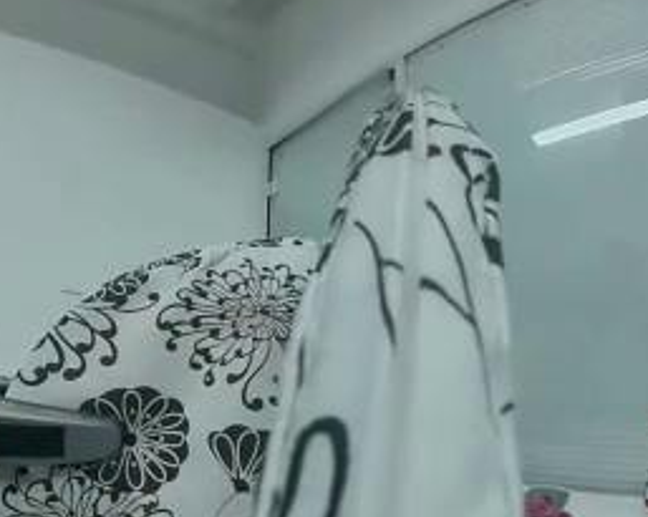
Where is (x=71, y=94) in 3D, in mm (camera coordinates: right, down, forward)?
(-1058, -719, 1440)

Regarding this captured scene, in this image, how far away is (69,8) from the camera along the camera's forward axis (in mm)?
1477

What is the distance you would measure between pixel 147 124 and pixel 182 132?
0.168m

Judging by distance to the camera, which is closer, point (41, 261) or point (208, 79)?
point (41, 261)

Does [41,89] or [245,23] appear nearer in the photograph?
[41,89]

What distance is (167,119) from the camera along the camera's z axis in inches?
67.16

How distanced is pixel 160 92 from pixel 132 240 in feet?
2.390

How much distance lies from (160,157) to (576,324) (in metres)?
1.699

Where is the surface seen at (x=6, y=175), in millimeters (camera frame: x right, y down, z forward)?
(-1199, -353, 1236)

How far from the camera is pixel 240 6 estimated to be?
2.061 meters

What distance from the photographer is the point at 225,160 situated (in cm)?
186.5

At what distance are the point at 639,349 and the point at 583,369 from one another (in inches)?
5.43

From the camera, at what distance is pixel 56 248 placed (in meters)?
1.322

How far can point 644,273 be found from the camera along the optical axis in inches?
28.03

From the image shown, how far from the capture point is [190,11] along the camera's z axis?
185.8 centimetres

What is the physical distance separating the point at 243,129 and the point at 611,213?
1694 mm

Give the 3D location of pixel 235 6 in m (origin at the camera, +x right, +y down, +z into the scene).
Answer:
(-0.512, -1.463, 2.041)

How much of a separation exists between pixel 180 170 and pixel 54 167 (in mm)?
538

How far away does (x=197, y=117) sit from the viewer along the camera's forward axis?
1807 millimetres

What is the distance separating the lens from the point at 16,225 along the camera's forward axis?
1.238m
